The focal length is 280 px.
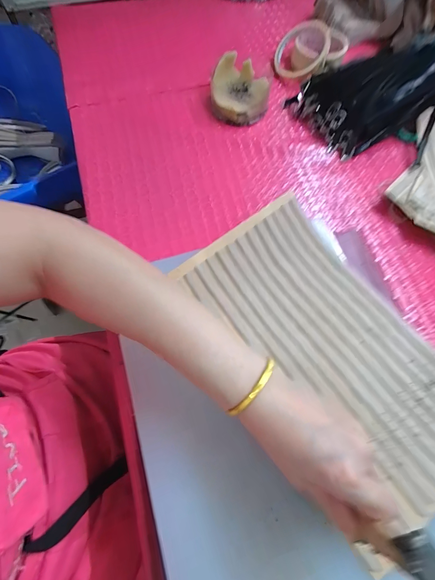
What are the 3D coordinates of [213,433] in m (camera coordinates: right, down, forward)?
(-0.003, 0.137, 0.266)

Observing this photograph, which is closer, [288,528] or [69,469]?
[288,528]

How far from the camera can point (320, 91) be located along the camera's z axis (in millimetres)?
422

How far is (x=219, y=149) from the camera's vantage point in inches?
16.85

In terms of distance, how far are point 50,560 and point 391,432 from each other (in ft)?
1.13

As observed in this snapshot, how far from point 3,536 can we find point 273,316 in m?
0.27

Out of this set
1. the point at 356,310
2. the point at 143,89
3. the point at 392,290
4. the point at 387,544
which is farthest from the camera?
the point at 143,89

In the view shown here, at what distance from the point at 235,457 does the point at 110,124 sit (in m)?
0.49

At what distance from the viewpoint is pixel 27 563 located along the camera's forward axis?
0.26 metres

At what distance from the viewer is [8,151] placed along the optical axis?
2.501 ft

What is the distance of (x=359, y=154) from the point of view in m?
0.43

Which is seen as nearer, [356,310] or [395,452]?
[395,452]

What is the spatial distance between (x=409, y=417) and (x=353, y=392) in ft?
0.17

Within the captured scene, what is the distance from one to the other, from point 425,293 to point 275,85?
42.1 centimetres

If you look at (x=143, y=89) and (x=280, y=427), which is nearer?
(x=280, y=427)

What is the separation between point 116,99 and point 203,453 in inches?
21.12

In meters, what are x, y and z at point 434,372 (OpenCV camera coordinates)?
(0.209, 0.080, 0.269)

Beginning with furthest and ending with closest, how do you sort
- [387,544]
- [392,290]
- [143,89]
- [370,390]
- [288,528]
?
1. [143,89]
2. [392,290]
3. [370,390]
4. [288,528]
5. [387,544]

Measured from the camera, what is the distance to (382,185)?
411 mm

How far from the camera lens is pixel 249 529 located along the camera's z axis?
233 mm

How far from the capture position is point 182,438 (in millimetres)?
270

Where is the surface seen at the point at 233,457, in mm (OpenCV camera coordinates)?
(14, 154, 257)

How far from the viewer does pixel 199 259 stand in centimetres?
28.7
